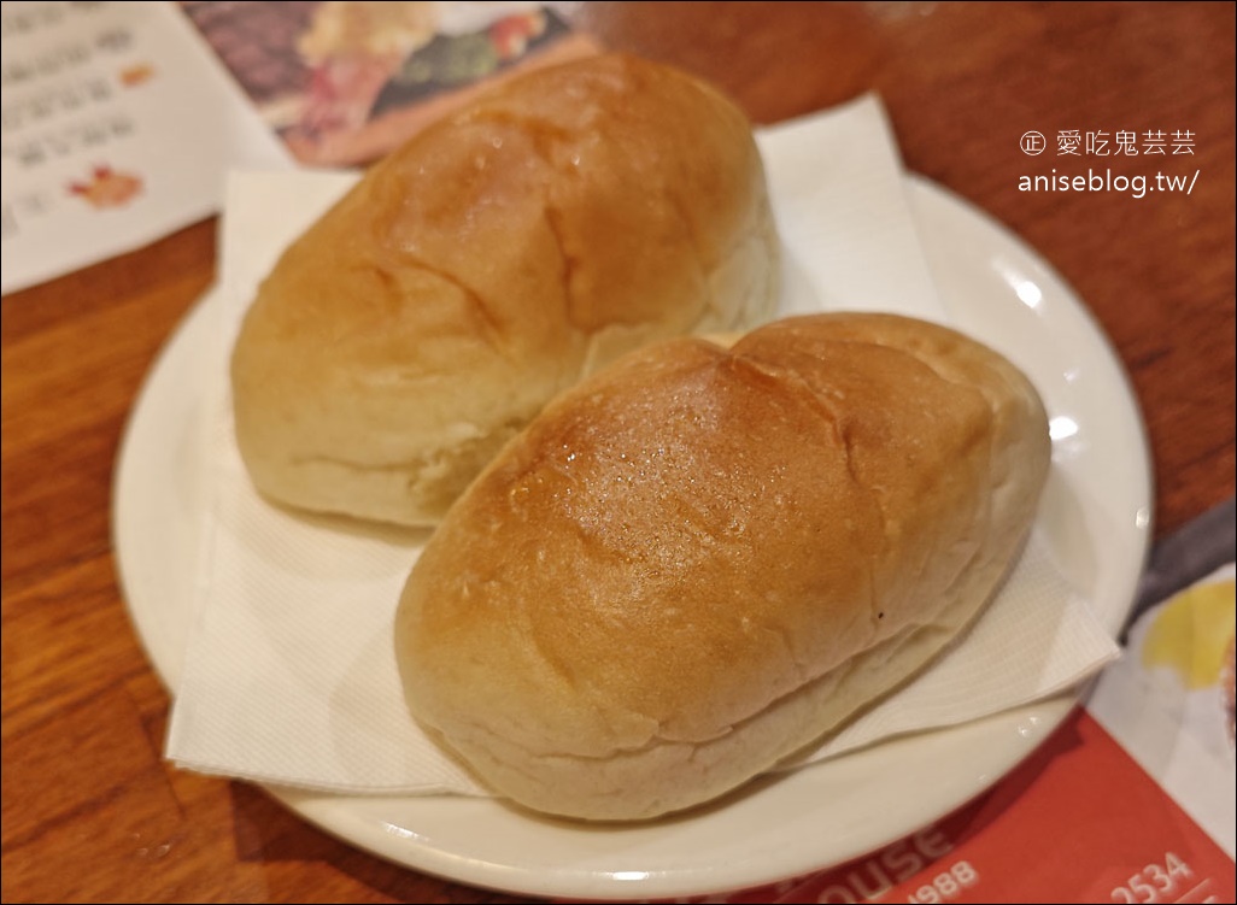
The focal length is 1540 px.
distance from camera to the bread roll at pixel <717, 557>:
208 mm
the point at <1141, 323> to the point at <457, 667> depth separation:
74 mm
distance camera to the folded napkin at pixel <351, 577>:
247 mm
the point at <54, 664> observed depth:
257 mm
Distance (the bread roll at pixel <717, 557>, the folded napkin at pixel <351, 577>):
69 mm
